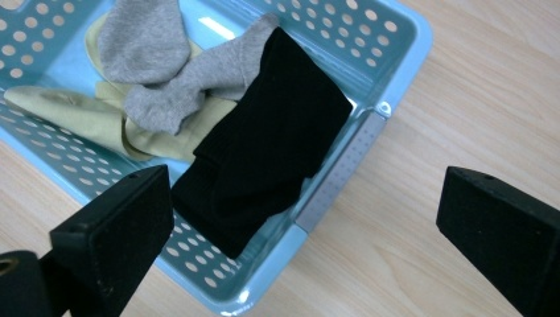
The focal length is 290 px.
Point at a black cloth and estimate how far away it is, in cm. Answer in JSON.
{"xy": [292, 124], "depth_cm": 21.6}
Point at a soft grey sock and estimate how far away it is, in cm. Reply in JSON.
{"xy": [144, 50], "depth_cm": 24.4}
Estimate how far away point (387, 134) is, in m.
0.247
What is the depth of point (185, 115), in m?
0.222
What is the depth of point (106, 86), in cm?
25.7
